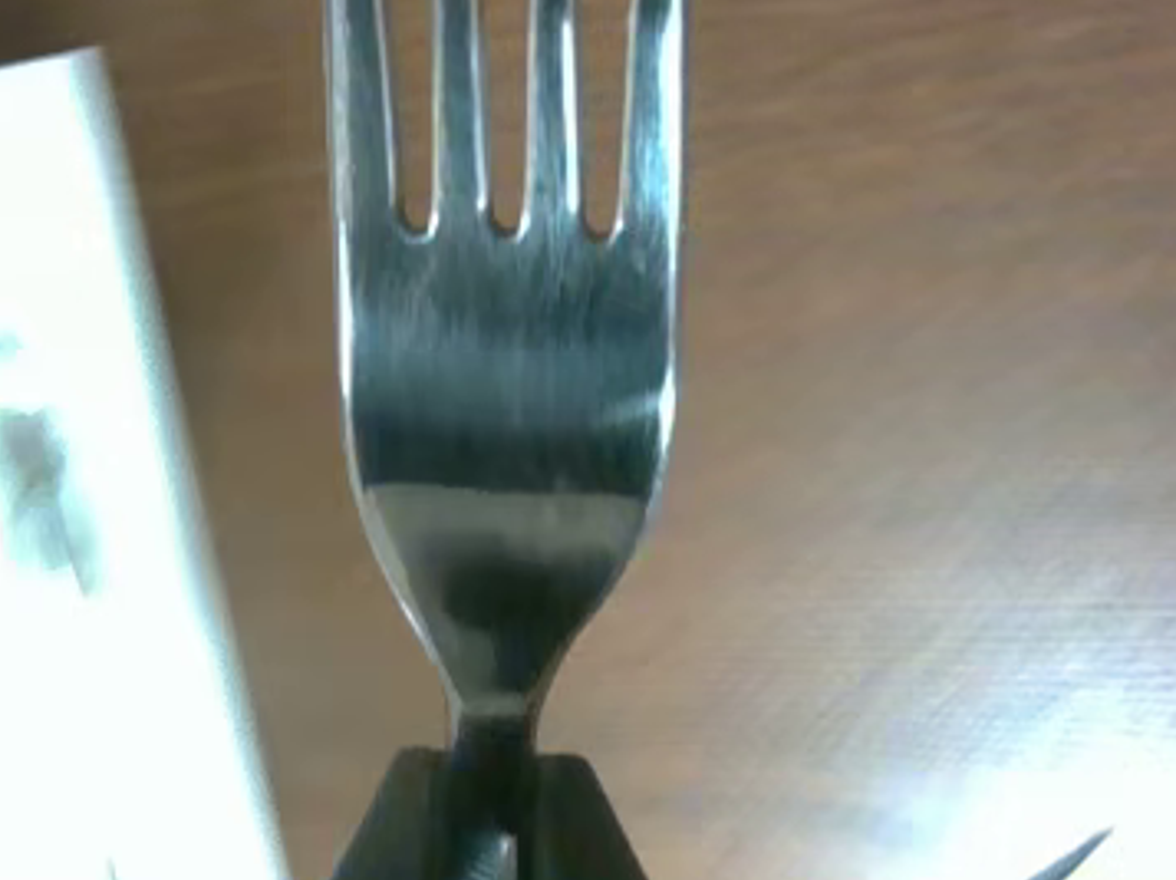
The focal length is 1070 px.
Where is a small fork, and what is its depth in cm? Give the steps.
Pixel: (502, 321)
Edge pixels: (347, 413), (673, 413)
Size in pixels = 673 − 347 = 326 px
Real size ≈ 2.6 cm
Depth = focal length × real size / size in pixels = 1070 × 2.6 / 326 = 8.5 cm
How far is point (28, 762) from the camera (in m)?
0.284
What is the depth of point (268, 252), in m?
0.242
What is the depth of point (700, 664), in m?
0.249
